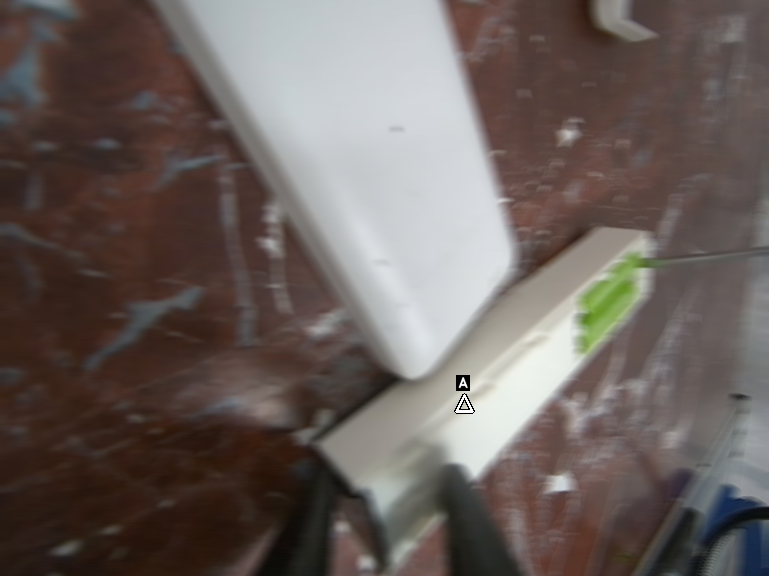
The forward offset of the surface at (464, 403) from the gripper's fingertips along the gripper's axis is 0.01 m.
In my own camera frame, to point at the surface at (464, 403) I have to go up.
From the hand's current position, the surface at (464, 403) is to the right.
